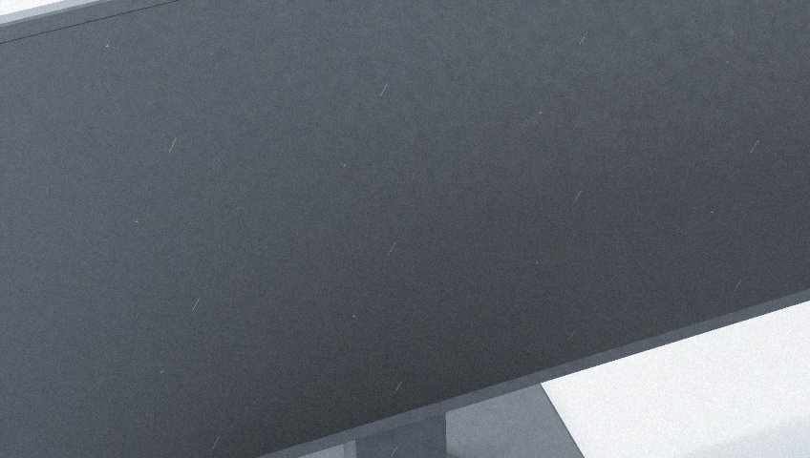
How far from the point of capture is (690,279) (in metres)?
1.104

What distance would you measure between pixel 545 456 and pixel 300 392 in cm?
19.1

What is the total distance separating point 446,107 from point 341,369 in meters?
0.173

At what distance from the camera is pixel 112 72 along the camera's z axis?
2.841ft

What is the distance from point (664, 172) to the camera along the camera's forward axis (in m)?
1.039

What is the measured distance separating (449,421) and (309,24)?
37.4 cm

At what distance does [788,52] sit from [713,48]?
48mm

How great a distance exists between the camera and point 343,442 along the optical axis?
42.75 inches

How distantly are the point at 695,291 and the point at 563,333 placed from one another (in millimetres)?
83

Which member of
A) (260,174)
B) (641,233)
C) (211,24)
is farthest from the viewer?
(641,233)

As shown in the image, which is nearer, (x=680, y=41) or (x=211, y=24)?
(x=211, y=24)

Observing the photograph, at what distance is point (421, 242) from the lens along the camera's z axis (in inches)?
39.61

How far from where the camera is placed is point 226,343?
1001 millimetres

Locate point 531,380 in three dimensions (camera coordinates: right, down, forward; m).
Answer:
(0.072, 0.086, 1.111)

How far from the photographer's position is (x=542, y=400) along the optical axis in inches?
47.22

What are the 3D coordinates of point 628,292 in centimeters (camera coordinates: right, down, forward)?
(12.5, 3.6, 109.2)

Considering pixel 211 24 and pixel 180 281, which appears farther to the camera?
pixel 180 281

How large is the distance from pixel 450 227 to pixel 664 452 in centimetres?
25.7

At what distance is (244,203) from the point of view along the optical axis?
3.098 ft

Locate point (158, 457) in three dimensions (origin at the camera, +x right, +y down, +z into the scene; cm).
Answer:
(-13.1, 12.2, 103.8)

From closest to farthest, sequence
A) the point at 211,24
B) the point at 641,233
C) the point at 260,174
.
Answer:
the point at 211,24
the point at 260,174
the point at 641,233

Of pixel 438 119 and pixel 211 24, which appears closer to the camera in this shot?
pixel 211 24

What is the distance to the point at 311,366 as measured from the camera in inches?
40.79
